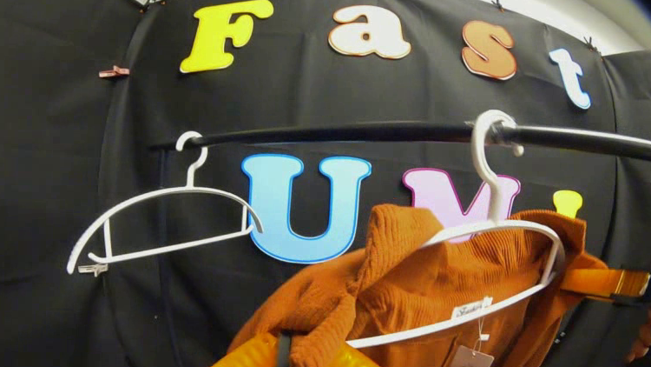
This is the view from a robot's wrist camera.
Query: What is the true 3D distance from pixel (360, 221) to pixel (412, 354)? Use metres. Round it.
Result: 0.52 metres.
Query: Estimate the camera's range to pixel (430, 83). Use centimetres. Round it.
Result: 70 centimetres.
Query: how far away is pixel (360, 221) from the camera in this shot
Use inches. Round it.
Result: 28 inches.
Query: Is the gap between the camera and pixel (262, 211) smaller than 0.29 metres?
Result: No.
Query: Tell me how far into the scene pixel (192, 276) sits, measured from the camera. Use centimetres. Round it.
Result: 71 centimetres.
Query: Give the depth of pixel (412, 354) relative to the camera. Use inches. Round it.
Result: 7 inches.
